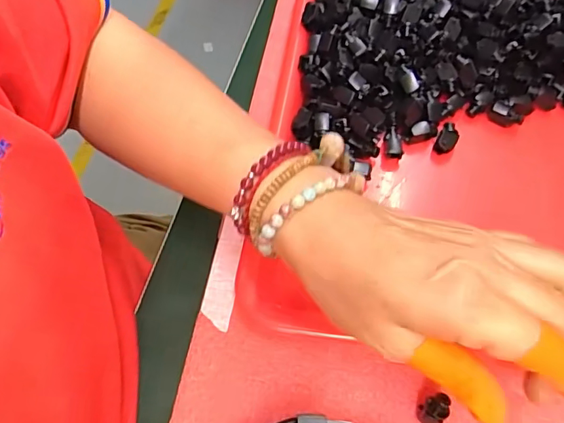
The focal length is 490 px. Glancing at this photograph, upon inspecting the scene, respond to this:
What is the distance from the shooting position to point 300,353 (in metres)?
0.289

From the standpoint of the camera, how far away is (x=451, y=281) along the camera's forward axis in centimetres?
18.1

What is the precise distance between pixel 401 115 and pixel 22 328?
26.5cm

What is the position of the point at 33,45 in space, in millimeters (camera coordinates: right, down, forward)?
(-113, -76, 222)

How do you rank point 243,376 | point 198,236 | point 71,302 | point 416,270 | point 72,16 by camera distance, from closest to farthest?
point 416,270 → point 71,302 → point 72,16 → point 243,376 → point 198,236

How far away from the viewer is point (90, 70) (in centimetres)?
27.5

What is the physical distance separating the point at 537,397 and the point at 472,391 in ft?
0.131

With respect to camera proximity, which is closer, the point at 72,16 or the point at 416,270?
the point at 416,270

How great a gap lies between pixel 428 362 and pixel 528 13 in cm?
29.1

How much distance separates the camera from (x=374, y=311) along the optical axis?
0.195 metres

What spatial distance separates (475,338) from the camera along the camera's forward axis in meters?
0.178

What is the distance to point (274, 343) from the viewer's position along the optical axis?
0.292 m

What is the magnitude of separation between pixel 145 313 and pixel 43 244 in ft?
0.400

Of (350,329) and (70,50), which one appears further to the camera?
(70,50)

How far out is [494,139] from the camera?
359mm

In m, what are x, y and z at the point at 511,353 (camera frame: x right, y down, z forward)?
(0.084, 0.052, 0.178)

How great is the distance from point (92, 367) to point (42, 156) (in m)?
0.097

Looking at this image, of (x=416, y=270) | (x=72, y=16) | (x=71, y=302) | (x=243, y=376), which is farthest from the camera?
(x=243, y=376)

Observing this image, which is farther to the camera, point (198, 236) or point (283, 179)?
point (198, 236)

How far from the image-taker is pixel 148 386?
0.970ft

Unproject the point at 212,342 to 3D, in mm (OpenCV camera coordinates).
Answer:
(-42, 78, 292)

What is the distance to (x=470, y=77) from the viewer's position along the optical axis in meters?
0.352
